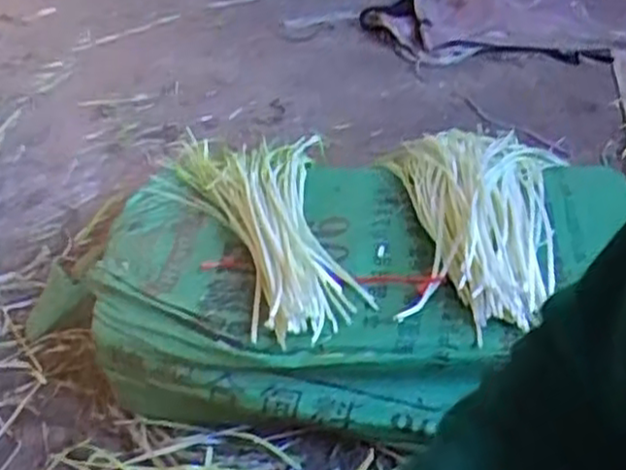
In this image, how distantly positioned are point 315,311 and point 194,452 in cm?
21.3

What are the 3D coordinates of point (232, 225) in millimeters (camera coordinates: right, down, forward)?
(-98, -11, 923)

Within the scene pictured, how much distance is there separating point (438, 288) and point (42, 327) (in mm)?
528

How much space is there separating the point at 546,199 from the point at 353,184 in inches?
9.53

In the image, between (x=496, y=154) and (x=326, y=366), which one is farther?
(x=496, y=154)

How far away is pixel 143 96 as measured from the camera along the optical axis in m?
1.562

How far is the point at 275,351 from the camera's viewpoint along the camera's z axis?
2.583ft

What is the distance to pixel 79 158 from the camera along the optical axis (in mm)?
1392

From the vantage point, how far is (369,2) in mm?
1991

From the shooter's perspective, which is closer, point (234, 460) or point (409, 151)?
point (234, 460)

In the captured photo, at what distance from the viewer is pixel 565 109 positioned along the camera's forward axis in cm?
154.7

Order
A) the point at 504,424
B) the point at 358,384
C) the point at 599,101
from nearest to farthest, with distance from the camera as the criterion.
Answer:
the point at 504,424 < the point at 358,384 < the point at 599,101

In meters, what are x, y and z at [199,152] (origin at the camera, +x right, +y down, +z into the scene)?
(-0.172, -0.124, 1.144)

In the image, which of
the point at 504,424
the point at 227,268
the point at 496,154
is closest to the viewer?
the point at 504,424

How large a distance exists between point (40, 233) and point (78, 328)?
257mm

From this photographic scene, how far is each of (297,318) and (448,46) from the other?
114.3 cm

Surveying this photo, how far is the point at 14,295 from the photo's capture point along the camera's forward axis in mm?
1049

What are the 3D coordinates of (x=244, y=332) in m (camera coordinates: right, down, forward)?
(-0.073, 0.104, 0.806)

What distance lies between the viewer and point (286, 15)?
184.6 cm

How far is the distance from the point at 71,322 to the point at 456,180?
52.9cm

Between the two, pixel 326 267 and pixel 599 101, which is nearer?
pixel 326 267

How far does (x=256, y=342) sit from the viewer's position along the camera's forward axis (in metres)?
0.795

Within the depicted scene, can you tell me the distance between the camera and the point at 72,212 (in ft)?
3.971
